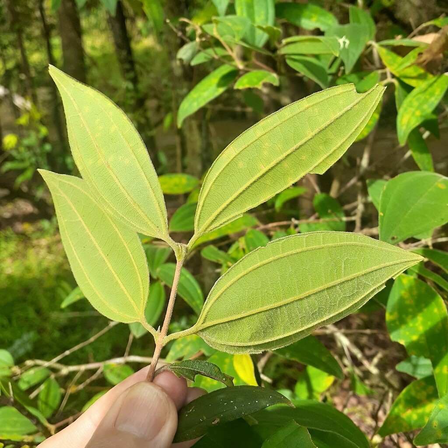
Prompt: What distance is pixel (239, 306) from the camera at? No need to be exact.
Response: I'd estimate 142 millimetres.

Prompt: Measure the blurred green leaf at (411, 407) to the dark green leaf at (223, 409), straight line. No need to be exact.
Response: Roughly 106 millimetres.

Prompt: Which of the blurred green leaf at (411, 407) or the small green leaflet at (296, 289) is the shorter distance from the camera?
Response: The small green leaflet is nearer the lens.

Prompt: I need to know which is nearer the camera, pixel (264, 1) or pixel (132, 200).
Response: Pixel (132, 200) is in front.

Prompt: The small green leaflet at (296, 289) to pixel (264, 1), how far? No need to be exact.
Response: Around 169 millimetres, point to point.

Prompt: Can you tell how far the dark green leaf at (223, 409) is from the camera? No need to be exact.
Response: It's roughly 147 millimetres from the lens.

